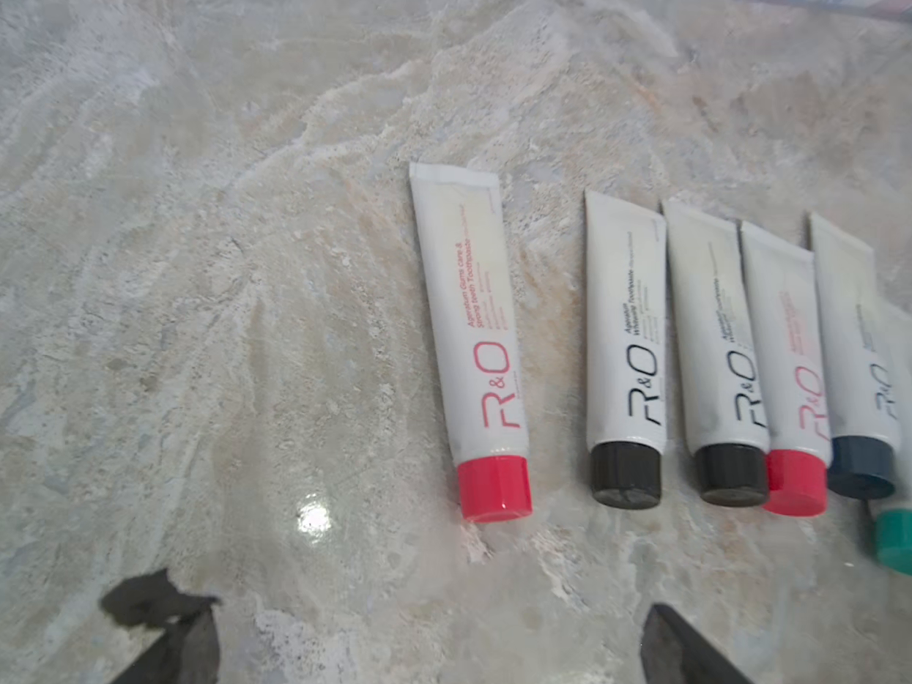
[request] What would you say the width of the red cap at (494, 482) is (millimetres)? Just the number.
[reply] 25
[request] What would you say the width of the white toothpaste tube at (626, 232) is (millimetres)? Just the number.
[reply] 35
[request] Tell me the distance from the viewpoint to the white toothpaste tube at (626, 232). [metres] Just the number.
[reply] 0.260
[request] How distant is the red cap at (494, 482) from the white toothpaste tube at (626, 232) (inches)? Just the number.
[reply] 6.0
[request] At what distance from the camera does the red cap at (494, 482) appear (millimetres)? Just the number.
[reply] 178
